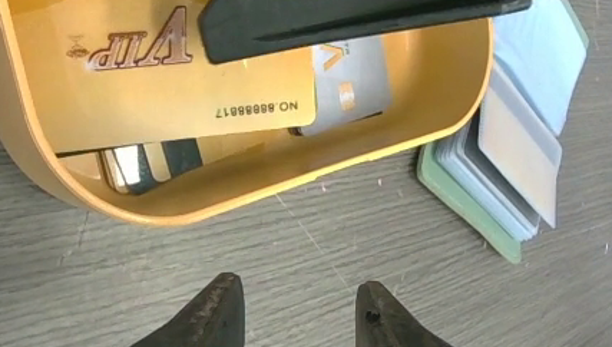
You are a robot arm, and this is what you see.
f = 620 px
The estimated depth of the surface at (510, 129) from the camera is thirty-one centimetres.
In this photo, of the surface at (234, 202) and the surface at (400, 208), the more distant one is the surface at (400, 208).
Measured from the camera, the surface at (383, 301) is twelve centimetres away.
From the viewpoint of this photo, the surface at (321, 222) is twenty-six centimetres away.
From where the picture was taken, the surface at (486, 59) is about twenty-five centimetres away.
